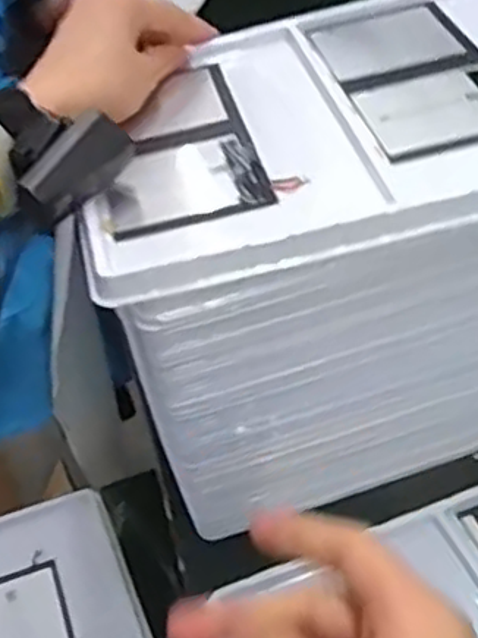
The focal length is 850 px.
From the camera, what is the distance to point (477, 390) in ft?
1.798

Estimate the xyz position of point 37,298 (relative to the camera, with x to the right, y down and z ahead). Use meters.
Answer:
(-0.220, -0.020, 0.942)

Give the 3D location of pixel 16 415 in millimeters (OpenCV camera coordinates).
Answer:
(-266, 117, 1015)

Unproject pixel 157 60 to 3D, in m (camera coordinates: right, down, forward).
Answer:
(-0.052, -0.162, 0.577)

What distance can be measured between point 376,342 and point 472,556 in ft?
0.496

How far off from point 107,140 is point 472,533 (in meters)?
0.323

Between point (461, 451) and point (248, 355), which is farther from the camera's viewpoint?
point (461, 451)

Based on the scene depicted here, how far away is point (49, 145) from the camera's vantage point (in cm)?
46.4

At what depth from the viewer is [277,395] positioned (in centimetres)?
50.0

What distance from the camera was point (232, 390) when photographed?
48.7 centimetres

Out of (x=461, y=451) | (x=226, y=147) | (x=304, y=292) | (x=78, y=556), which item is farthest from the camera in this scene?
(x=78, y=556)

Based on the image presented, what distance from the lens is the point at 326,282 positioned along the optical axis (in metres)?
0.457

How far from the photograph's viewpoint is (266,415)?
1.669 feet

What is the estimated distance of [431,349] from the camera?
1.681ft

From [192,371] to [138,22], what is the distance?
0.237 metres

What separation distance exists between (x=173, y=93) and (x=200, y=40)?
6.7 cm

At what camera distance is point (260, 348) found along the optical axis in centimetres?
47.3

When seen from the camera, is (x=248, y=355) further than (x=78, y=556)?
No

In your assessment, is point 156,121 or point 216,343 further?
point 156,121

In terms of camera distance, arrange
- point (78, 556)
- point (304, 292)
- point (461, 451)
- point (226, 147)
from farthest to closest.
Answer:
point (78, 556), point (461, 451), point (226, 147), point (304, 292)

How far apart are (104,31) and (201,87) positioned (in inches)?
2.83

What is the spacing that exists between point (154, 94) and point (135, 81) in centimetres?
2.0

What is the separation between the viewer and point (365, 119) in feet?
1.710
